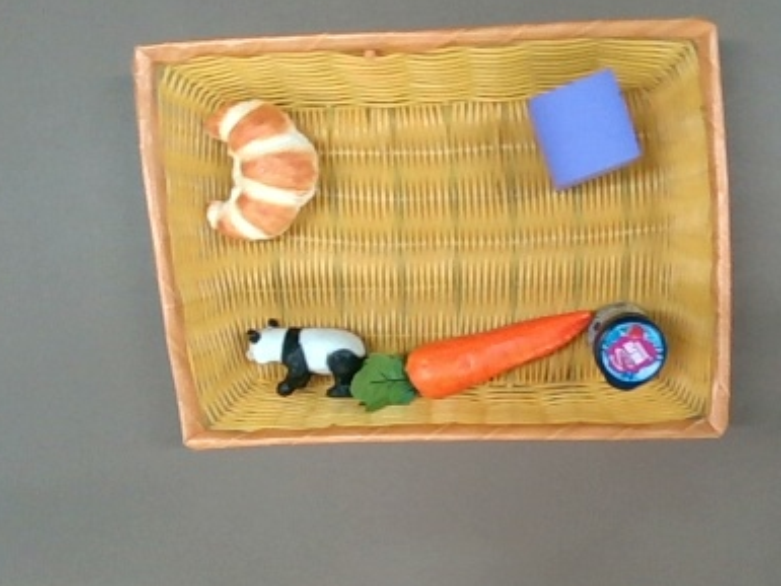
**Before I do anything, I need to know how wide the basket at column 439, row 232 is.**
27.7cm

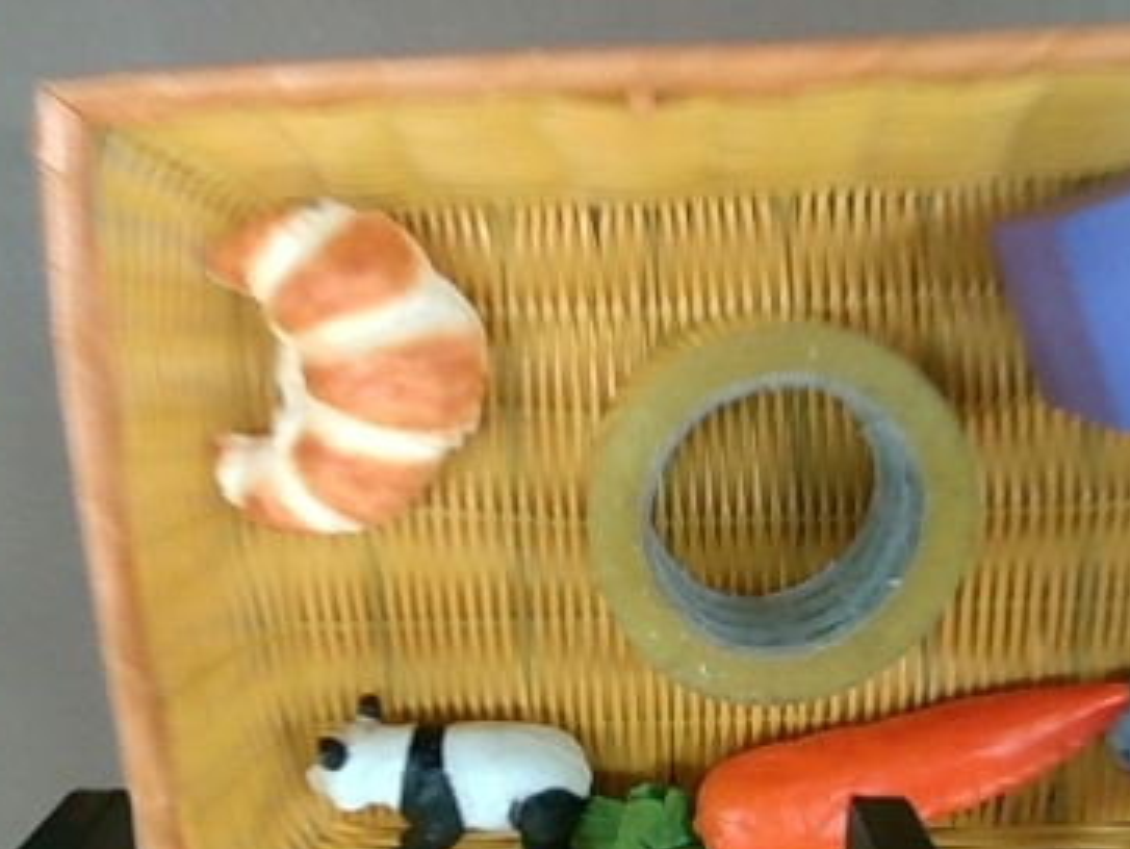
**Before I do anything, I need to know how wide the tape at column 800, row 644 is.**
11.1cm

